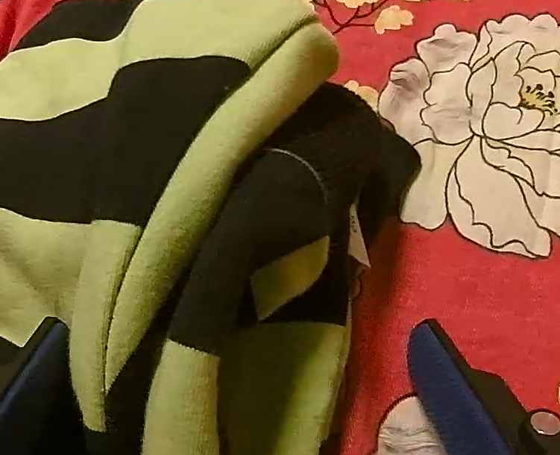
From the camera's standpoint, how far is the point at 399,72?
0.175 meters

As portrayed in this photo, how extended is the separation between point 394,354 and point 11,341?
4.22 inches

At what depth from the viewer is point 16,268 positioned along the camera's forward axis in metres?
0.110

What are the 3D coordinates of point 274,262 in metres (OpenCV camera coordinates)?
(-0.001, 0.006, 0.082)

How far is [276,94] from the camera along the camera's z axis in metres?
0.089

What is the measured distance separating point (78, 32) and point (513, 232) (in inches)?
6.97

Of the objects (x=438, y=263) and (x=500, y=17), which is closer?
(x=438, y=263)

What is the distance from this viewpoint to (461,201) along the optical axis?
0.468 ft

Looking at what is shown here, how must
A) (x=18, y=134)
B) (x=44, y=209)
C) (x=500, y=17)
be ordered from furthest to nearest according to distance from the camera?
(x=500, y=17), (x=18, y=134), (x=44, y=209)

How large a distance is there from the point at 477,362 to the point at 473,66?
11.4cm

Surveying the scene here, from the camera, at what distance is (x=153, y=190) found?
82 mm

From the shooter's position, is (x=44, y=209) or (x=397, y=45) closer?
(x=44, y=209)

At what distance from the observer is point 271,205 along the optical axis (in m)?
0.080

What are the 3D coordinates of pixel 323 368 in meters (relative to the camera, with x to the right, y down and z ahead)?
(0.010, 0.030, 0.094)

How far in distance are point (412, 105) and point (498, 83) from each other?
1.43 inches

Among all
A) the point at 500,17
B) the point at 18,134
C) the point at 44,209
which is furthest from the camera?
the point at 500,17

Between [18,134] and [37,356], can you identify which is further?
[18,134]

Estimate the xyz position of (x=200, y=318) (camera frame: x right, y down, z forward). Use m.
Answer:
(-0.013, 0.015, 0.073)

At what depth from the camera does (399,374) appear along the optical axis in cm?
12.3

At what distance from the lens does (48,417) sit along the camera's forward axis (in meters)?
0.085

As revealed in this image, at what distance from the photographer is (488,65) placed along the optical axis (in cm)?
16.2

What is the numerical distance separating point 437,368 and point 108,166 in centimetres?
8.5
